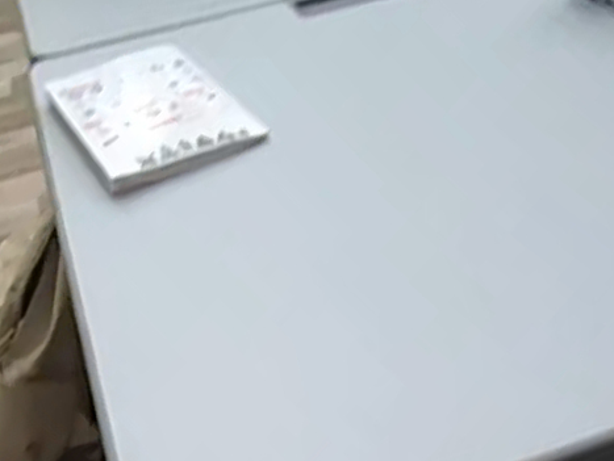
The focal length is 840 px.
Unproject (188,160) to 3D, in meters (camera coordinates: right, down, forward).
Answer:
(-0.075, -0.044, 0.529)

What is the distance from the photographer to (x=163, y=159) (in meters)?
0.522

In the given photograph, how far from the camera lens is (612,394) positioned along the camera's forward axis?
844 mm

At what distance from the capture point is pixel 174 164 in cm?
52.6

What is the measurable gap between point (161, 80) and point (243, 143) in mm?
101

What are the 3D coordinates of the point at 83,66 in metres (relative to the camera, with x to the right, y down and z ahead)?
(-0.168, -0.124, 0.630)

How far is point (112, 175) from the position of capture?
51.7 cm

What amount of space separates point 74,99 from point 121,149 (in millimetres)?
76

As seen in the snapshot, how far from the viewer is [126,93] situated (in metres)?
0.590

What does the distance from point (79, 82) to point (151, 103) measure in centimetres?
6.6

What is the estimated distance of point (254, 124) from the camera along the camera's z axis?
1.853 feet

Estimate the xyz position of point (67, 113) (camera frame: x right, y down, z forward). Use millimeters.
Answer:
(-164, -80, 572)

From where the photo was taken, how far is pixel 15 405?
100.3 centimetres

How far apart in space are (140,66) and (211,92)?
3.21 inches

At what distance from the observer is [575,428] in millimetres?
874

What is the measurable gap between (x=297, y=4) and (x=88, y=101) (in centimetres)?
21.7

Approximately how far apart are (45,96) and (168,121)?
0.349 ft

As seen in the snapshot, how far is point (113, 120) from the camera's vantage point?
0.563 metres
